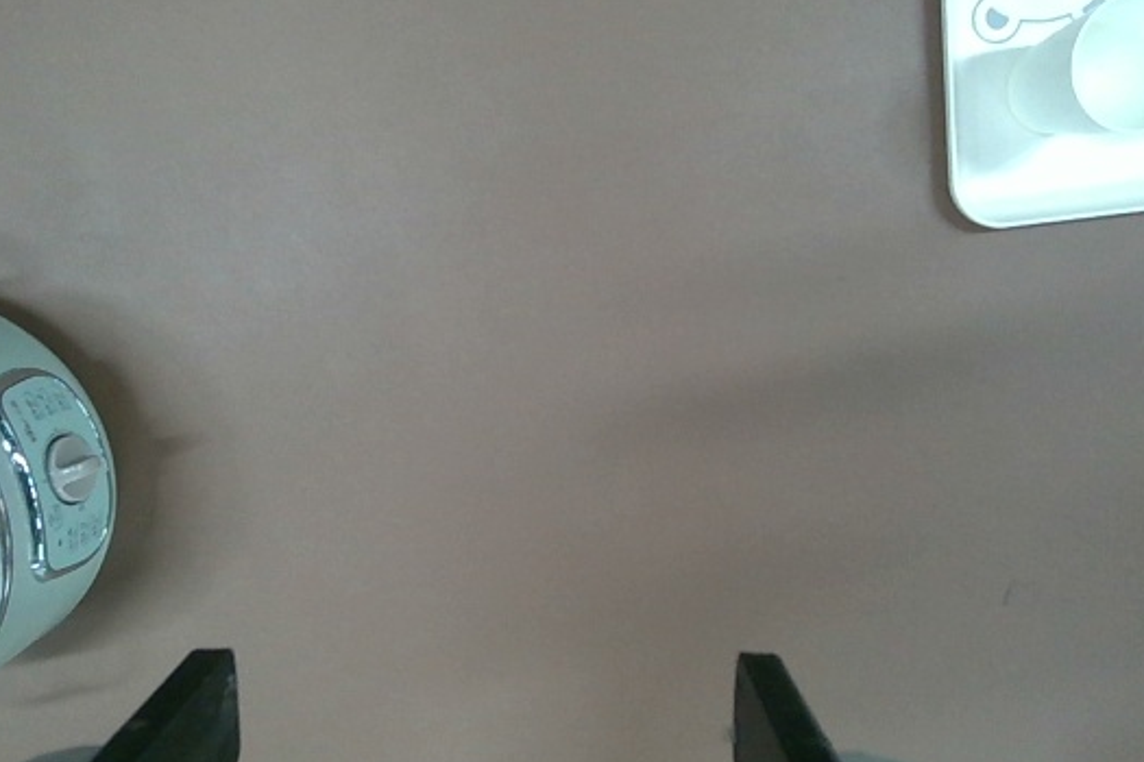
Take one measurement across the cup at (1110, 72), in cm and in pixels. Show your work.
Physical size ≈ 6.9 cm
Edges: (1108, 1), (1112, 132)
Size in the image = √((1112 − 1108)² + (132 − 1)²) = 131 px
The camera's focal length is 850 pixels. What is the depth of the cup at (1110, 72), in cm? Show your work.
Distance = focal length × physical size ÷ size in the image = 850 × 6.9 ÷ 131 = 44.8 cm
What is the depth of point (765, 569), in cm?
58.9
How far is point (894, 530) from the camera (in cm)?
58.5
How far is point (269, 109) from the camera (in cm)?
53.7
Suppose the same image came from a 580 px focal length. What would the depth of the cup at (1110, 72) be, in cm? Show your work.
Distance = focal length × physical size ÷ size in the image = 580 × 6.9 ÷ 131 = 30.5 cm
